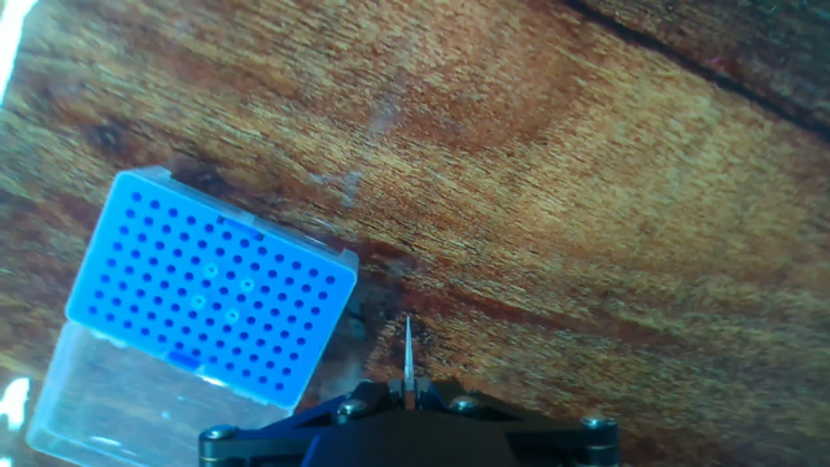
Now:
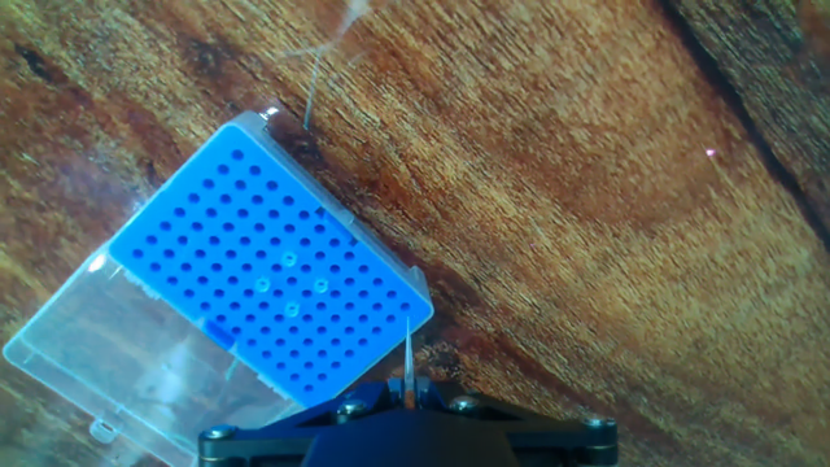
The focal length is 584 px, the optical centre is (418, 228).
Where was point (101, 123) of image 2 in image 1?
[48, 221]
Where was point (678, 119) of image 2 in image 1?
[513, 30]
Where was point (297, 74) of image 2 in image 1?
[179, 122]
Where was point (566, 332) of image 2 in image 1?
[510, 263]
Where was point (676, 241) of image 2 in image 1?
[569, 139]
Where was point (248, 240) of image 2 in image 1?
[173, 267]
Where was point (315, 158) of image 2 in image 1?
[222, 186]
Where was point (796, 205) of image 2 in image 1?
[668, 59]
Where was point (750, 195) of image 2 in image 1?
[618, 68]
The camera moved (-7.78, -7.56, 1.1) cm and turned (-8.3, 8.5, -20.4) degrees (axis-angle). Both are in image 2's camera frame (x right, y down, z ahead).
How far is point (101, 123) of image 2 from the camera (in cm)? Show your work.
In image 1: (48, 221)
Lens distortion: small
With the camera's turn undone = (48, 221) rotated by (8.3, -8.5, 20.4) degrees = (-53, -34)
Parallax in y = -34 - 123 = -157 px
Pixels from centre = -34 - 228 = -262 px
Depth = (focal length * move down - pixels from centre * move ahead) / parallax = (584 * (-7.56) - (-262) * 1.1) / (-157) = (-4415.04 - (-288.2)) / (-157) = -4126.84 / (-157) = 26.3 cm
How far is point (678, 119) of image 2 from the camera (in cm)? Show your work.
In image 1: (513, 30)
Lens distortion: small
With the camera's turn undone = (513, 30) rotated by (8.3, -8.5, 20.4) degrees = (510, -30)
Parallax in x = 510 - 678 = -168 px
Pixels from centre = 510 - 418 = 92 px
Depth = (focal length * move right - pixels from centre * move ahead) / parallax = (584 * (-7.78) - 92 * 1.1) / (-168) = (-4543.52 - 101.2) / (-168) = -4644.72 / (-168) = 27.6 cm
